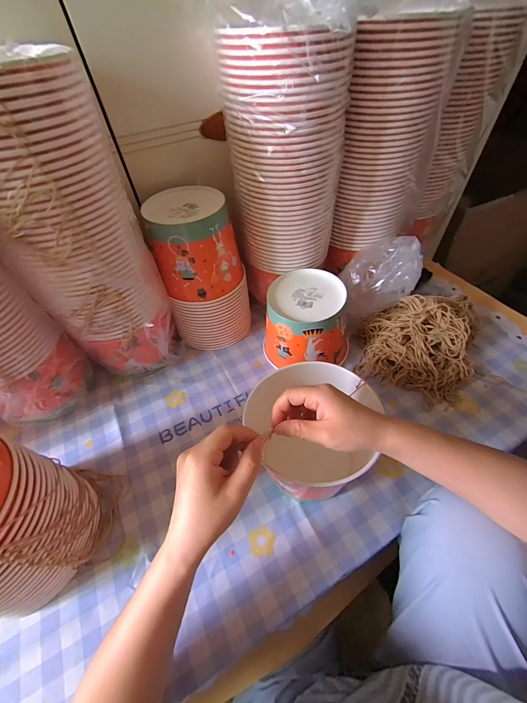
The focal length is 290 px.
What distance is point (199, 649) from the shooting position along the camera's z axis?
12.81 inches

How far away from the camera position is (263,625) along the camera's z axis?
33.8 centimetres

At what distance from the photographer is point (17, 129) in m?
0.262

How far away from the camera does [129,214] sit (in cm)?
39.3

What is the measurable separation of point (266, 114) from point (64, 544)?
1.870ft

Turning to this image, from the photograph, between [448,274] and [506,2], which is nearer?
[506,2]

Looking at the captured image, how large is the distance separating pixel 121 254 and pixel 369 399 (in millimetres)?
372

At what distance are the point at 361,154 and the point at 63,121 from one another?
39.9 cm

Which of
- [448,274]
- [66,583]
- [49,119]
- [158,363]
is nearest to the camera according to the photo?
[49,119]

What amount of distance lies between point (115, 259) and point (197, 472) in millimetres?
294

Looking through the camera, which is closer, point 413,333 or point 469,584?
point 469,584

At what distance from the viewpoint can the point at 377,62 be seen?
0.377 meters

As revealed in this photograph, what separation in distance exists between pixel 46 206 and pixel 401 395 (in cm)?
56.4

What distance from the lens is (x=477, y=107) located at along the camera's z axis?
0.489 m

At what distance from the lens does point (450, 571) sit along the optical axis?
30.8cm

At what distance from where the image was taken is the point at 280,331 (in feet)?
1.607

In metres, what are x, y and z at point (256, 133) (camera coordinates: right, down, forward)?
(-0.008, -0.282, 0.378)

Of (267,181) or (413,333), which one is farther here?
(413,333)

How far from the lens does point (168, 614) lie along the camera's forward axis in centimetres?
24.7

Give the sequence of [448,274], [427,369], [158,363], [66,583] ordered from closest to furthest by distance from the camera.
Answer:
1. [66,583]
2. [427,369]
3. [158,363]
4. [448,274]

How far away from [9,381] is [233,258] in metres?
0.376

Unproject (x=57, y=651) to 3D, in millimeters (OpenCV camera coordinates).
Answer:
(-234, 341, 333)

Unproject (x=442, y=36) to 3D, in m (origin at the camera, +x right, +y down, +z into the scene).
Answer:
(0.218, -0.384, 0.356)
